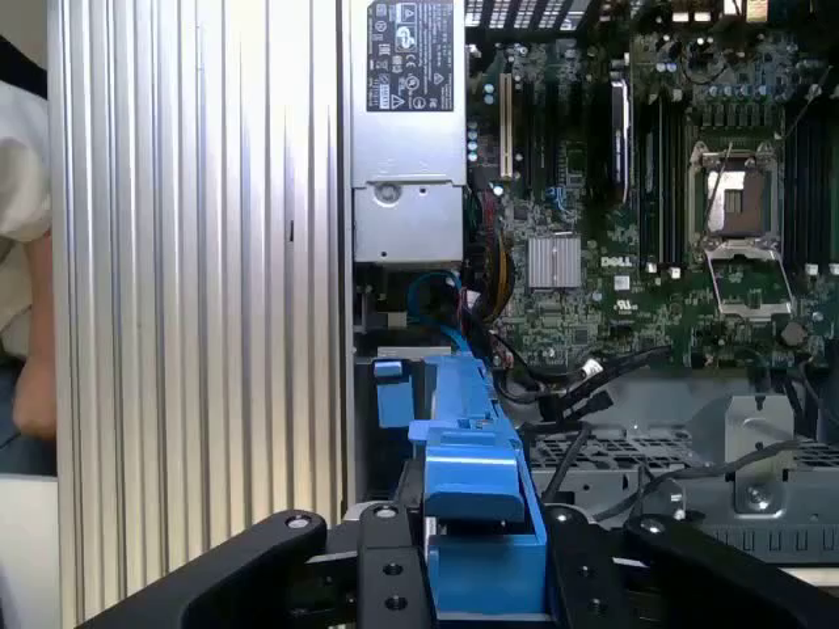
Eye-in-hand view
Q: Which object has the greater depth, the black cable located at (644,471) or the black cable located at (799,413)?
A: the black cable located at (799,413)
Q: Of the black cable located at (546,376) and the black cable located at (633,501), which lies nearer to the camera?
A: the black cable located at (633,501)
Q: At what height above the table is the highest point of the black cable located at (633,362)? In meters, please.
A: 0.185 metres
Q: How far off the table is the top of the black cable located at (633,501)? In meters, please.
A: 0.136 metres
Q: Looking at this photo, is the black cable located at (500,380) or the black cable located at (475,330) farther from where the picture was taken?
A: the black cable located at (500,380)
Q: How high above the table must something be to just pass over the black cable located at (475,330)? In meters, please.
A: 0.099 metres
